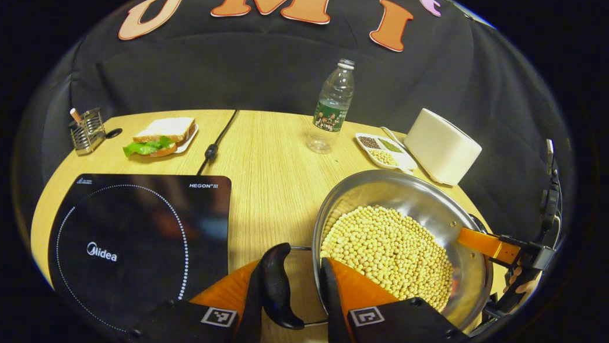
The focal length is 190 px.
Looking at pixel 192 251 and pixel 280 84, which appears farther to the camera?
pixel 280 84

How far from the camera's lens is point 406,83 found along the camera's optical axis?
0.551 meters

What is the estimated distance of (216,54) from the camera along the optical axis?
1.228ft

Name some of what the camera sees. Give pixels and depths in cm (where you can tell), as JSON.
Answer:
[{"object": "steel pot", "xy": [403, 189], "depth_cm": 25.4}, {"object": "sandwich plate", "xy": [161, 136], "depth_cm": 26.4}, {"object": "wire utensil rack", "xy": [87, 130]}, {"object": "black induction cooktop", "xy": [140, 244], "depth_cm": 10.9}, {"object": "water bottle", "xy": [332, 110]}, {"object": "white box-shaped appliance", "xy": [441, 145], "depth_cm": 39.0}]

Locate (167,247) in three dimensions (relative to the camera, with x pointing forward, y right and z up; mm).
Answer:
(119, -121, -75)

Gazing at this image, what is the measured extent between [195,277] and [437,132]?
0.582m

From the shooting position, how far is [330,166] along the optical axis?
0.356 metres

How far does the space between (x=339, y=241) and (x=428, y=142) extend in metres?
0.434

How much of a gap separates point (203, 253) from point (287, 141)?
32.0 centimetres

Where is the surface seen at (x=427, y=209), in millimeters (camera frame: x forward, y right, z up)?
(250, 201, -66)

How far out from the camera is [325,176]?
0.327 metres

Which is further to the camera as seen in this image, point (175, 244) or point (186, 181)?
point (186, 181)

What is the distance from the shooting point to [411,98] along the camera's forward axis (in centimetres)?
60.0

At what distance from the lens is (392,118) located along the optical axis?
0.658 meters

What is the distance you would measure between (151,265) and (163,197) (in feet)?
0.290

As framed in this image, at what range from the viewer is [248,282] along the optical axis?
0.095 m

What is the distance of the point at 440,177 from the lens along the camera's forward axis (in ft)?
1.310

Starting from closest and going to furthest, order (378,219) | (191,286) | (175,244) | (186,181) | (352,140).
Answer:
(191,286)
(175,244)
(186,181)
(378,219)
(352,140)
